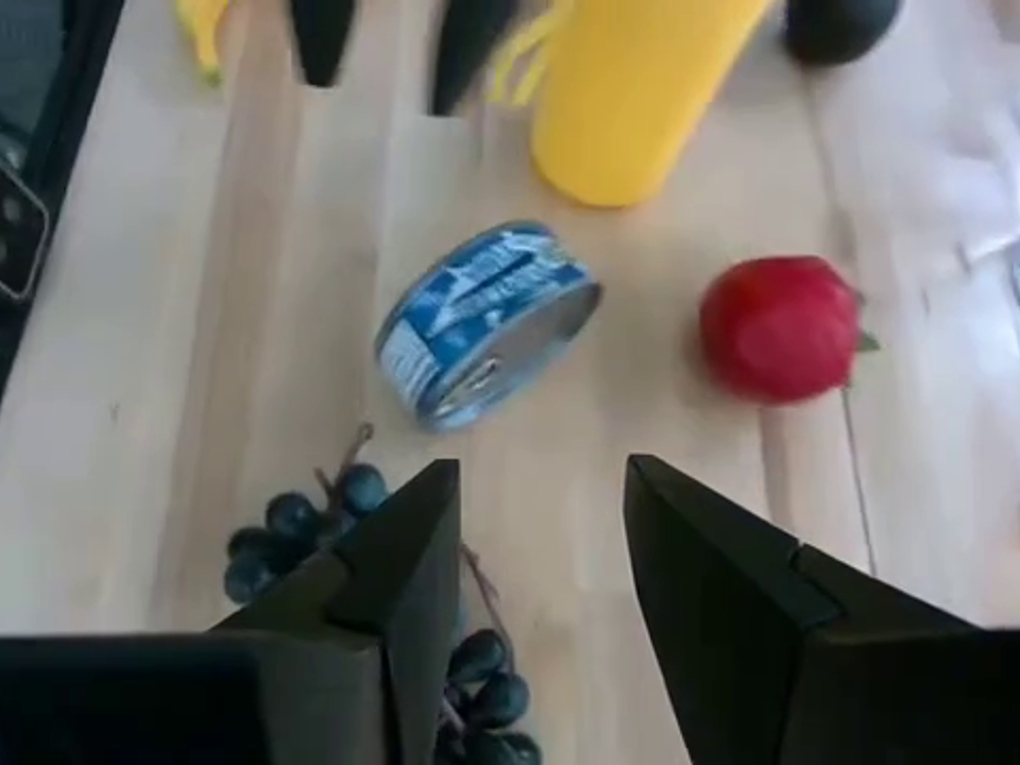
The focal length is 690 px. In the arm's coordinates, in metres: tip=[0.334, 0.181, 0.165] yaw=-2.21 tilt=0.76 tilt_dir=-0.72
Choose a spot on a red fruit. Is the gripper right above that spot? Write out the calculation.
Red fruit: at (780, 304)
Where the gripper would land: (488, 598)
Gap right in the picture ~ 0.110 m
Gap up in the picture ~ 0.105 m
Picture right, in the arm's axes = (cos(yaw), sin(yaw)) = (cos(-2.21), sin(-2.21)) = (-0.597, -0.803)
Picture up, in the arm's axes = (-sin(yaw), cos(yaw)) = (0.803, -0.597)
Move = gap right * picture right + gap up * picture up = 0.110 * (-0.597, -0.803) + 0.105 * (0.803, -0.597) = (0.019, -0.151) m
Target = tip + move = (0.334, 0.181) + (0.019, -0.151) = (0.353, 0.030) m
Length of the move = sqrt(0.019**2 + (-0.151)**2) = 0.152 m
Lined up (within 0.02 m)? 0.152 >= 0.02, so no
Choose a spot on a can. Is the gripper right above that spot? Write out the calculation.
Can: at (491, 311)
Where the gripper would land: (488, 598)
Gap right in the picture ~ -0.005 m
Gap up in the picture ~ 0.080 m
Picture right, in the arm's axes = (cos(yaw), sin(yaw)) = (cos(-2.21), sin(-2.21)) = (-0.597, -0.803)
Picture up, in the arm's axes = (-sin(yaw), cos(yaw)) = (0.803, -0.597)
Move = gap right * picture right + gap up * picture up = -0.005 * (-0.597, -0.803) + 0.080 * (0.803, -0.597) = (0.067, -0.044) m
Target = tip + move = (0.334, 0.181) + (0.067, -0.044) = (0.401, 0.137) m
Length of the move = sqrt(0.067**2 + (-0.044)**2) = 0.080 m
Lined up (within 0.02 m)? 0.080 >= 0.02, so no
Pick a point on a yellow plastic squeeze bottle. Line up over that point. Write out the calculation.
Yellow plastic squeeze bottle: at (634, 56)
Where the gripper would land: (488, 598)
Gap right in the picture ~ 0.048 m
Gap up in the picture ~ 0.185 m
Picture right, in the arm's axes = (cos(yaw), sin(yaw)) = (cos(-2.21), sin(-2.21)) = (-0.597, -0.803)
Picture up, in the arm's axes = (-sin(yaw), cos(yaw)) = (0.803, -0.597)
Move = gap right * picture right + gap up * picture up = 0.048 * (-0.597, -0.803) + 0.185 * (0.803, -0.597) = (0.120, -0.149) m
Target = tip + move = (0.334, 0.181) + (0.120, -0.149) = (0.454, 0.032) m
Length of the move = sqrt(0.120**2 + (-0.149)**2) = 0.191 m
Lined up before the move (within 0.02 m)? 0.191 >= 0.02, so no
